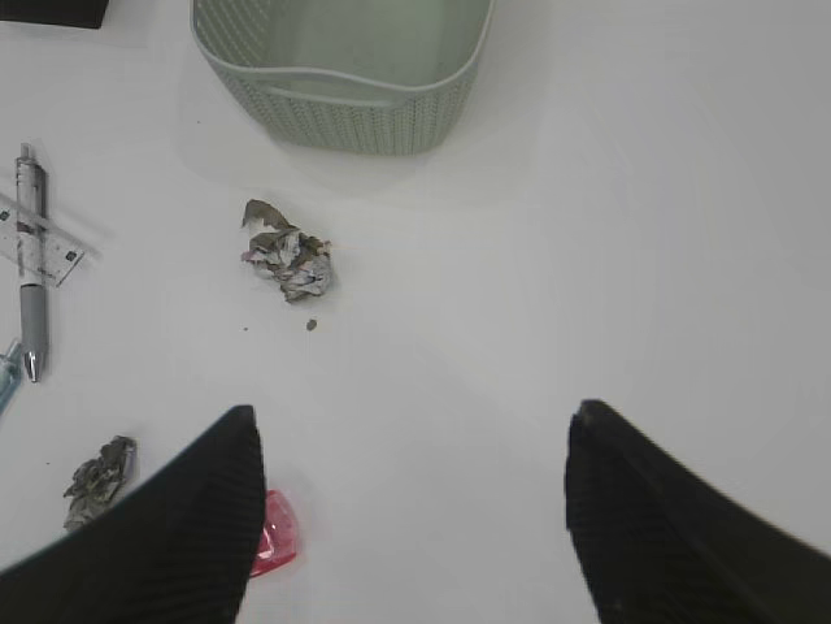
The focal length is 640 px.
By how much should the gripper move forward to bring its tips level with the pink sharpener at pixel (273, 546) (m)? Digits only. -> 0.138
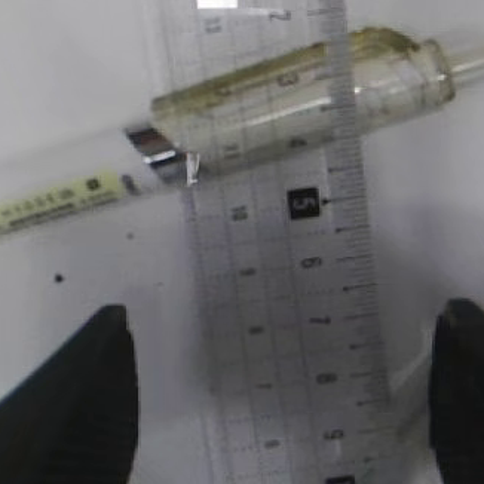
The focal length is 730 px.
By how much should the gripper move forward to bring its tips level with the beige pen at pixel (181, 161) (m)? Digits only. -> 0.009
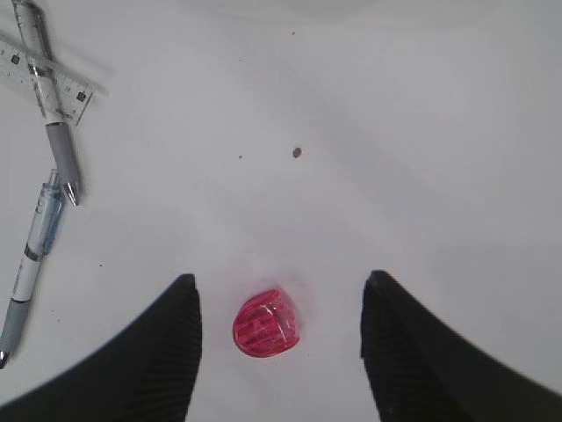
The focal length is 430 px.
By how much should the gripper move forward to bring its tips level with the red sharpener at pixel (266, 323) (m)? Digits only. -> 0.119
